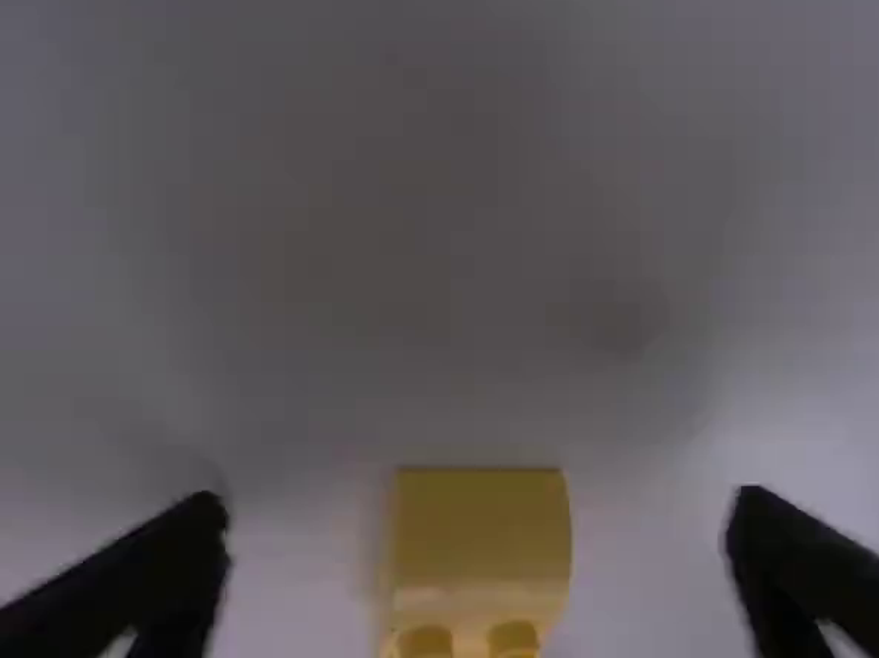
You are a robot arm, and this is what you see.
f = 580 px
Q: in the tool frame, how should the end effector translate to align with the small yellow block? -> 0.0 cm left; 0.8 cm down
